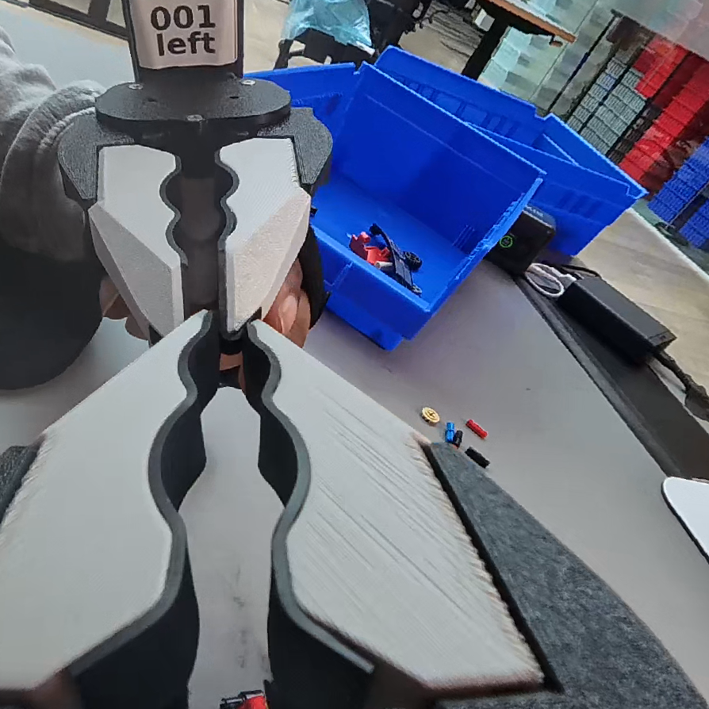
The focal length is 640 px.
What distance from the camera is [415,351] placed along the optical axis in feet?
1.637

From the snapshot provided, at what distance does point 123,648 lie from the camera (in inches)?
2.44

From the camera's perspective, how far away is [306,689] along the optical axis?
7.3cm

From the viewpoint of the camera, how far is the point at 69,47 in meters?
0.614

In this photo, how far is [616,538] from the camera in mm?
444

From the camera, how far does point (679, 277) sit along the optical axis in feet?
13.622

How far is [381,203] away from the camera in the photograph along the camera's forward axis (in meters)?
0.689

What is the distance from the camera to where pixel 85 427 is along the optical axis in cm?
9.2
